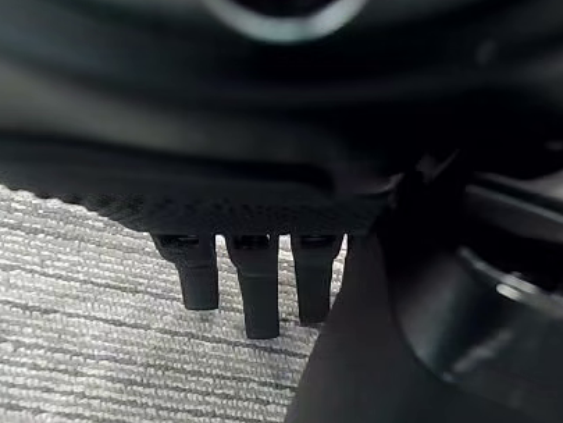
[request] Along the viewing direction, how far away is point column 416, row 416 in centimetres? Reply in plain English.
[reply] That's 5 cm.
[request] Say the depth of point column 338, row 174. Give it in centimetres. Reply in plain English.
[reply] Its depth is about 6 cm.
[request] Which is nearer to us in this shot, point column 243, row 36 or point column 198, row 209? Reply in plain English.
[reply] Point column 243, row 36 is closest.
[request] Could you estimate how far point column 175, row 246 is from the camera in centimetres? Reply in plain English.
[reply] Roughly 11 cm.
